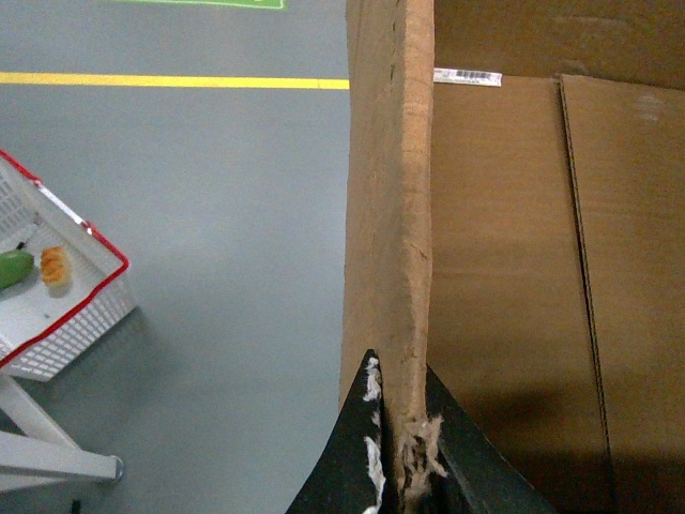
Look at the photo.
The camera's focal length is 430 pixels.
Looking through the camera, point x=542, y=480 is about 241mm away.
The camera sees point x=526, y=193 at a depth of 294mm.
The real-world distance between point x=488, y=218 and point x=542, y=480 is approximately 160mm.
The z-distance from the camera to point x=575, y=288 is 277mm.
